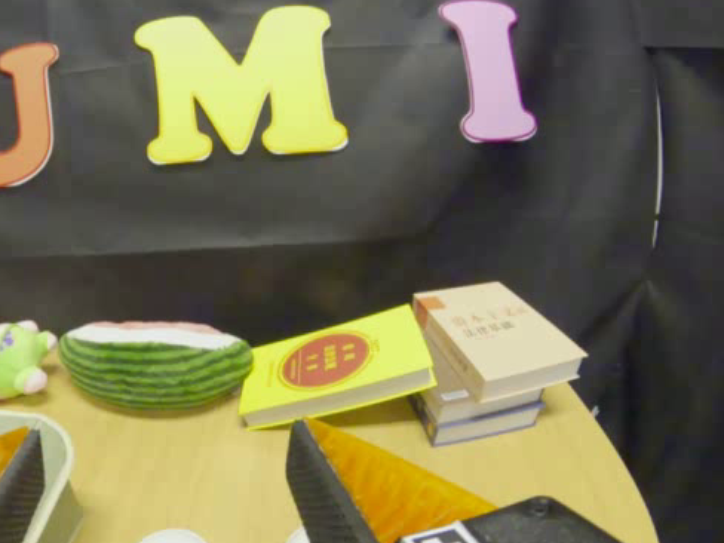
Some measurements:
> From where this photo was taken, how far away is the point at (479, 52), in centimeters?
79.4 centimeters
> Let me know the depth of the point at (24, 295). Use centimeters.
77.7 centimeters
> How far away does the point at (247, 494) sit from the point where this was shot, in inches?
20.0 inches
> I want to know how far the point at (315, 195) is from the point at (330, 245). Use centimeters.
10.5 centimeters
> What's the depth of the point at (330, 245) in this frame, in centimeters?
85.4 centimeters
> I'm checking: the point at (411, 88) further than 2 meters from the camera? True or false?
false
